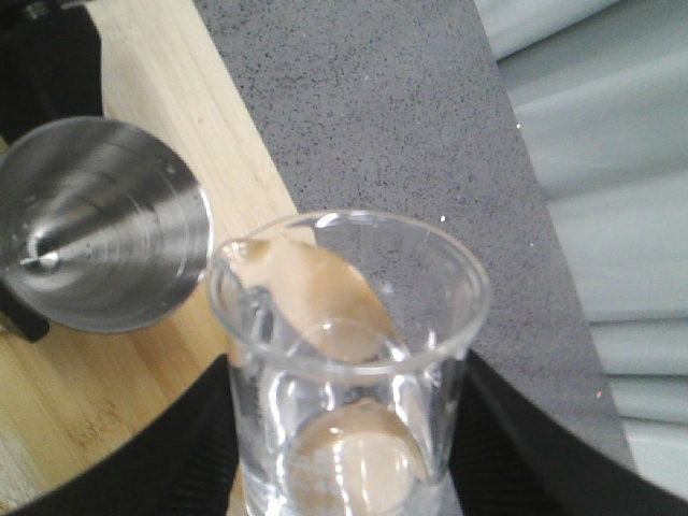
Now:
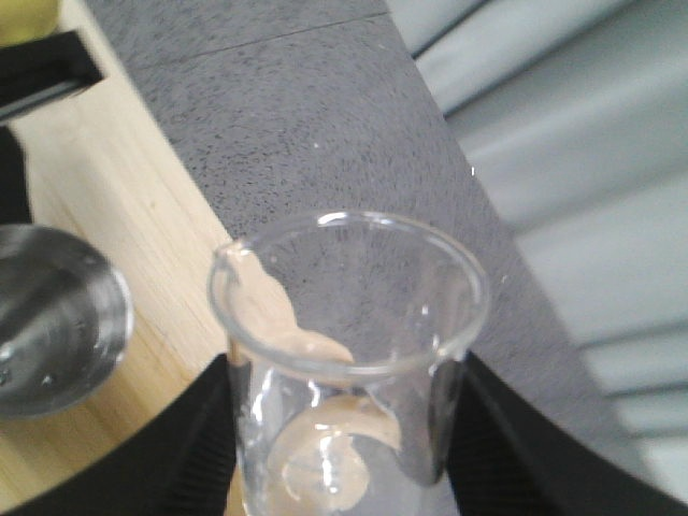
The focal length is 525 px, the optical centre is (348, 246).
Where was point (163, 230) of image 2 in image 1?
[208, 150]
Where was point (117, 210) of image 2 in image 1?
[163, 121]
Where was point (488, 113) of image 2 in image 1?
[545, 68]
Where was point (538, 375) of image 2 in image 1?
[548, 344]
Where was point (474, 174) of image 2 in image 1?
[519, 131]
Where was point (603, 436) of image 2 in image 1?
[599, 410]
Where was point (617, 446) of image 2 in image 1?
[610, 421]
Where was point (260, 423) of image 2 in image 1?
moved
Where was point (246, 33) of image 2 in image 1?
out of view
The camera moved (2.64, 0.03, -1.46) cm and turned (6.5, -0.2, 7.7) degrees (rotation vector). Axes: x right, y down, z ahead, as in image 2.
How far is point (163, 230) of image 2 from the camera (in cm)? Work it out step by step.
Match in image 1: (208, 150)
Lens distortion: small
With the camera's turn undone = (208, 150) rotated by (-6.5, 0.2, -7.7) degrees = (204, 230)
Disparity in x = 204 − 163 = 41 px
Pixels from centre = 204 − 348 = -144 px
Depth = (focal length × move right − pixels from centre × move ahead) ÷ disparity = (525 × 2.64 − (-144) × (-1.46)) ÷ 41 = (1386 − 210.24) ÷ 41 = 1175.76 ÷ 41 = 28.7 cm
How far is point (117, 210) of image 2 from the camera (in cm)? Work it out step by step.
Match in image 1: (163, 121)
Lens distortion: small
With the camera's turn undone = (163, 121) rotated by (-6.5, 0.2, -7.7) degrees = (157, 208)
Disparity in x = 157 − 117 = 40 px
Pixels from centre = 157 − 348 = -191 px
Depth = (focal length × move right − pixels from centre × move ahead) ÷ disparity = (525 × 2.64 − (-191) × (-1.46)) ÷ 40 = (1386 − 278.86) ÷ 40 = 1107.14 ÷ 40 = 27.7 cm
